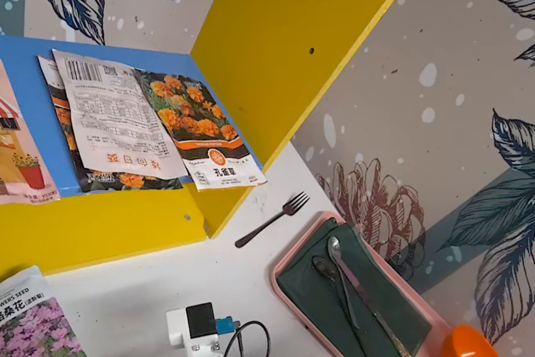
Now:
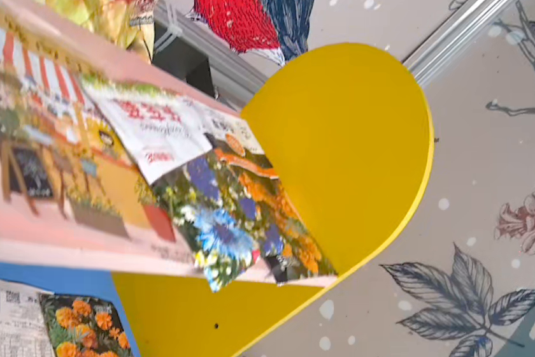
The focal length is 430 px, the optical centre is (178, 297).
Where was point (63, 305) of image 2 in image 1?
[155, 79]
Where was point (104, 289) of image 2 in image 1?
[190, 71]
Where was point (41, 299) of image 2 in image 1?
[135, 73]
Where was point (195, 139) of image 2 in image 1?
out of view
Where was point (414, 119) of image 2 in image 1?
out of view
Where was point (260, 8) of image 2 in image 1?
out of view
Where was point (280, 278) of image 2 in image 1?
out of view
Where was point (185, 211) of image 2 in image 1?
out of view
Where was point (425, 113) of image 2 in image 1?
out of view
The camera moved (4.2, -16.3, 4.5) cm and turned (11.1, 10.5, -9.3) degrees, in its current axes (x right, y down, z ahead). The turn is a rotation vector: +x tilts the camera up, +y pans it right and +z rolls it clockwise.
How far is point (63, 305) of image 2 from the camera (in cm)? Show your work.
Same point in image 1: (155, 79)
Lens distortion: small, but non-square pixels can throw off triangulation
Estimated depth ≈ 51.2 cm
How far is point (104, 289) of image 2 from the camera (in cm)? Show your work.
Same point in image 1: (190, 71)
Lens distortion: small, but non-square pixels can throw off triangulation
Estimated depth ≈ 57.6 cm
